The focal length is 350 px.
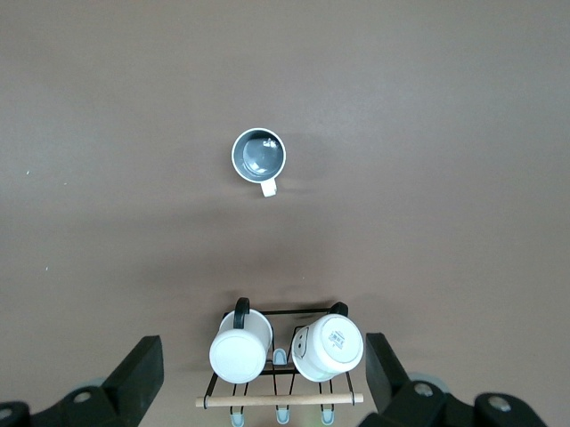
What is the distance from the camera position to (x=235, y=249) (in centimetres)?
65.1

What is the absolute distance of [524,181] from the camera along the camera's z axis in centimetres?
61.4

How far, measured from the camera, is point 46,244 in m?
0.658

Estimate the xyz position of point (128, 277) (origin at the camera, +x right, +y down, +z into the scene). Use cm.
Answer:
(-30.8, 12.1, 66.6)

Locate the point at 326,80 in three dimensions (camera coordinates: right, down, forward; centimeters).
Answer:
(6.7, -23.2, 59.2)

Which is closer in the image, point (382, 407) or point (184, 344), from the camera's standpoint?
point (382, 407)

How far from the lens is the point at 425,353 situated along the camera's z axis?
0.680 metres

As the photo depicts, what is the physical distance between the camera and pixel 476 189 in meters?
0.619

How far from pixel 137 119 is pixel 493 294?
73.9cm

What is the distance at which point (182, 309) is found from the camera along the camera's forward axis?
676 mm

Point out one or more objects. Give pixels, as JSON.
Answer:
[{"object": "mug rack", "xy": [285, 359]}]

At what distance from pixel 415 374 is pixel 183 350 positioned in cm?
46.9

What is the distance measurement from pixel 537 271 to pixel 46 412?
2.519 feet

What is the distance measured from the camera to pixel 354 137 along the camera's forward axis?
0.608 m

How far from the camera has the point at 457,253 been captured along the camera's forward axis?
25.25 inches

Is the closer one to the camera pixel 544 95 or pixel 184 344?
pixel 544 95

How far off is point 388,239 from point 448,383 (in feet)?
1.085

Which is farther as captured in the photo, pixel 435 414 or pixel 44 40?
pixel 44 40
